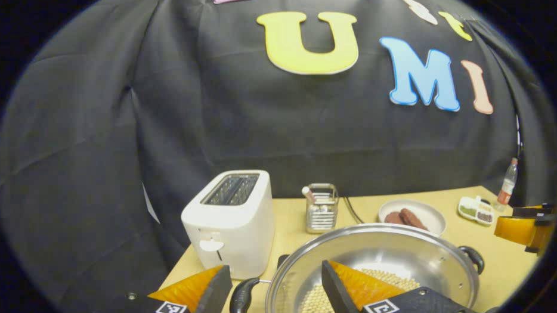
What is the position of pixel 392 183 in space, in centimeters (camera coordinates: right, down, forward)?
(42.7, 10.6, 61.4)

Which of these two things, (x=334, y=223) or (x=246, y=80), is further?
(x=246, y=80)

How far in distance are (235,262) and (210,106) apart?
52.0 centimetres

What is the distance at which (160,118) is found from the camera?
0.560 m

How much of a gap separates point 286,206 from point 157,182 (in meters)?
0.479

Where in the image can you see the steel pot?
[402,254]

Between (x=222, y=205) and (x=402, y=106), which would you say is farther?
(x=402, y=106)

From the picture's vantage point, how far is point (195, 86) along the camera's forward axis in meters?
0.558

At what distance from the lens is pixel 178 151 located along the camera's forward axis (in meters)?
0.598

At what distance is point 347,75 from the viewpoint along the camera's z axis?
53.9 centimetres

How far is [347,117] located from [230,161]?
1.378 feet

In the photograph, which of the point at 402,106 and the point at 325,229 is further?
the point at 402,106

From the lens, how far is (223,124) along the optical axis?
595mm

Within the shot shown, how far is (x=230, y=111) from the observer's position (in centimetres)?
58.3

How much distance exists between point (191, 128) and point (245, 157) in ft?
0.715

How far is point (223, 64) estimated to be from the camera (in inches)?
21.39

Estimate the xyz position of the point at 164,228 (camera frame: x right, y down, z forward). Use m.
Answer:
(-0.475, 0.324, 0.632)

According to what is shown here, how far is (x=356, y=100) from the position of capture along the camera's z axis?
55.7 centimetres
